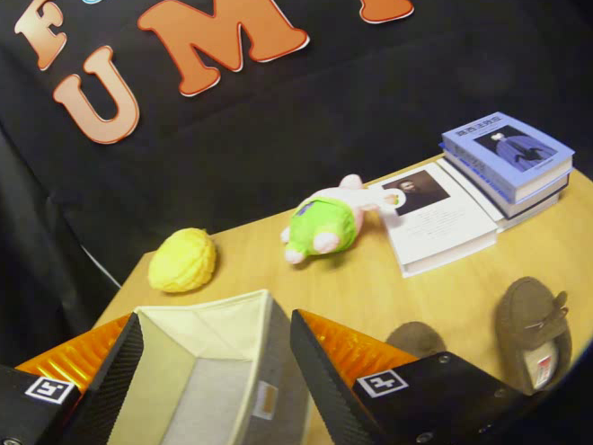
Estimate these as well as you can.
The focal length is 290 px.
### For this image, determine the depth of the white book @ <436, 218>. Roughly is fine.
Roughly 456 millimetres

### From the camera's point of view, is the yellow knobbly ball @ <183, 262> more than 300 millimetres away? Write 1 for yes and 0 for no.
1

### Am I right that the point at <12, 318> is closer to the camera than the box @ <216, 399>, or not? Write 1 for yes and 0 for no.
0

### When you look at this picture and think about how far things are from the camera, which would you say is nearer, the point at <340, 48> or the point at <163, 241>?
The point at <340, 48>

### When you look at this photo, can you tell me which of the two, the point at <225, 230> or the point at <460, 128>, is positioned farther away from the camera that took it?
The point at <225, 230>

### Estimate how far from the lens the point at <4, 19> is. Roughly is fine.
Roughly 370 millimetres

### In this picture, how far from the camera is the point at <142, 244>? Roughly is fine.
Roughly 926 millimetres

